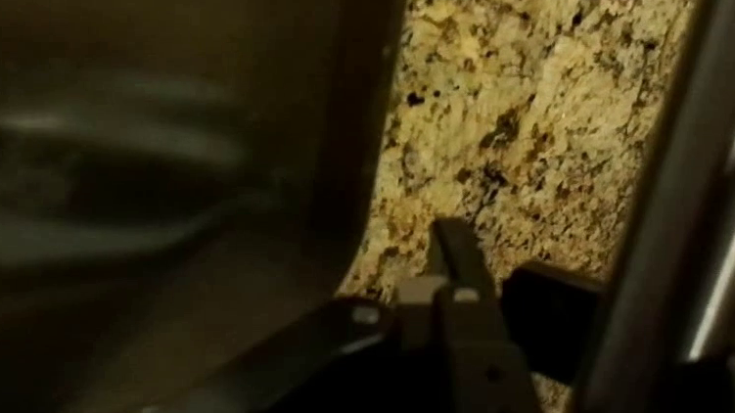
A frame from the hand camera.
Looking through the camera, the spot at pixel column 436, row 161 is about 35 cm away.
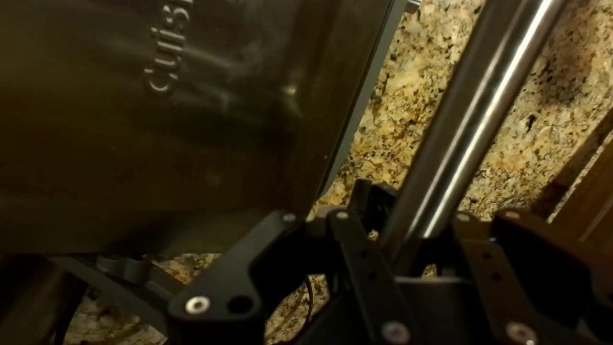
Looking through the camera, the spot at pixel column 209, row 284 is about 9 cm away.
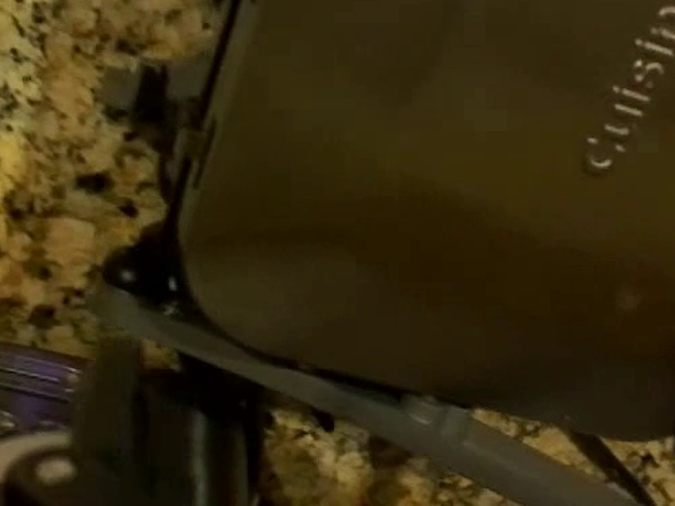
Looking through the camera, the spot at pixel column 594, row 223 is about 34 cm away.
